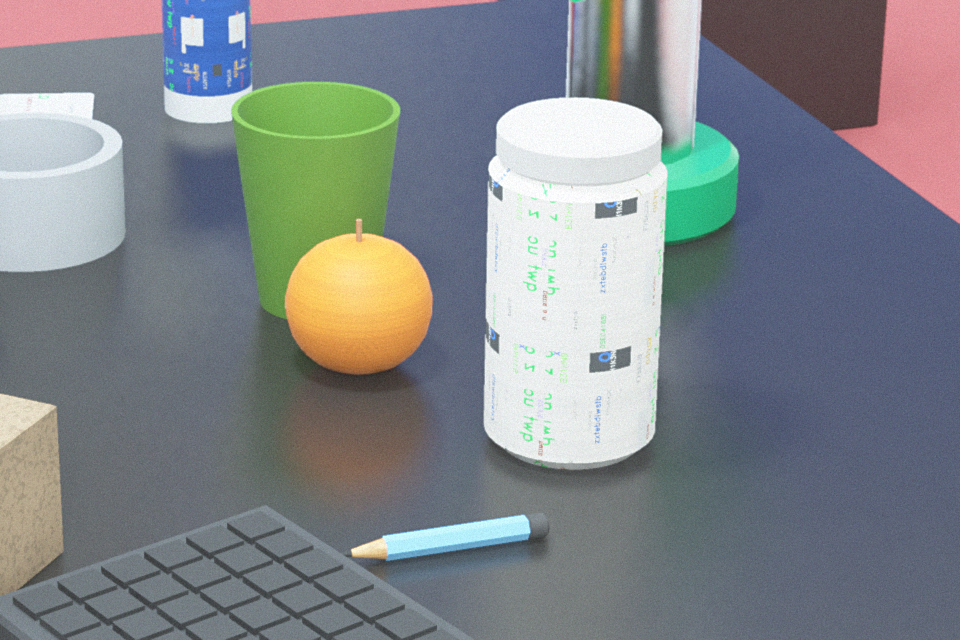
<question>What is the distance between the camera and the jar at (574, 282) in centimeters?</question>
<answer>Approximately 112.5 cm</answer>
<question>Any idea how far the cup at (310, 171) is from the jar at (574, 282) in centimeters?</question>
<answer>Approximately 18.3 cm</answer>
<question>From the camera's point of view, how much farther is the point at (58, 152) than the pencil at (454, 538) in centimeters?</question>
<answer>Approximately 31.7 cm</answer>
<question>How much is the distance from the point at (501, 128) to the point at (58, 152) in centimeters?</question>
<answer>Approximately 35.7 cm</answer>
